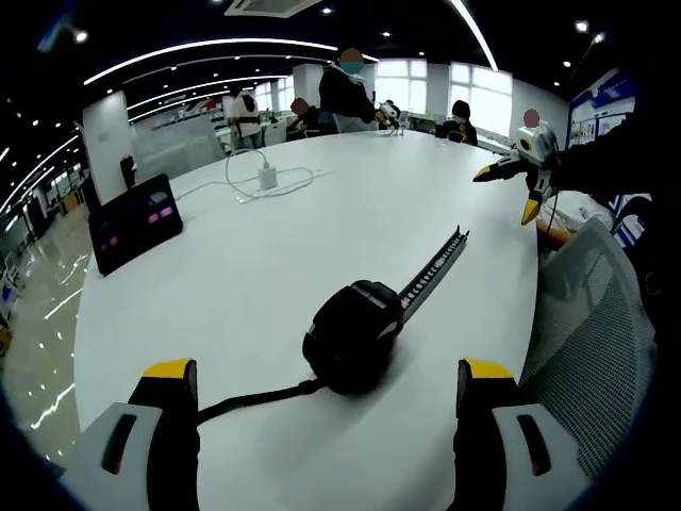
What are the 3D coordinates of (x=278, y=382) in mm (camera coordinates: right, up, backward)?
(-53, -115, -184)

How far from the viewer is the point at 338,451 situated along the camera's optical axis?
133 millimetres

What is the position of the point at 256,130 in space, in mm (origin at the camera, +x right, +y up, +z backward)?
(-967, 1593, -2345)

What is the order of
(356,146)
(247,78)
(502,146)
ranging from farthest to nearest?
(247,78), (502,146), (356,146)

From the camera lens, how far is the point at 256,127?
2321mm

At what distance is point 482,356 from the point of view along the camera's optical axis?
0.631ft

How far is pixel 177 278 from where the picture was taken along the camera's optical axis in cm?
29.3

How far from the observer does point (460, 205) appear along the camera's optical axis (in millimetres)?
479

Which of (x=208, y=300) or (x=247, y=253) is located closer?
(x=208, y=300)

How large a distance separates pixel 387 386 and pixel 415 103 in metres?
6.15

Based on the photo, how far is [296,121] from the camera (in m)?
3.00

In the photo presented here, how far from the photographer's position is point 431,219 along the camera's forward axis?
0.42 meters

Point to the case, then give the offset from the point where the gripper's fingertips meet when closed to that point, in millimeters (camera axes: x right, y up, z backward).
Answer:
[353, 335], offset (8, 10, -23)

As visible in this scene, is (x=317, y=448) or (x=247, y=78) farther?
(x=247, y=78)

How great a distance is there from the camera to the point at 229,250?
34.7cm

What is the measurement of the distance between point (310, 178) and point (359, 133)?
42.01 inches

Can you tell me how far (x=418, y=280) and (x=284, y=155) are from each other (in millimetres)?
831

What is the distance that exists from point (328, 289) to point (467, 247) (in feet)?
0.83
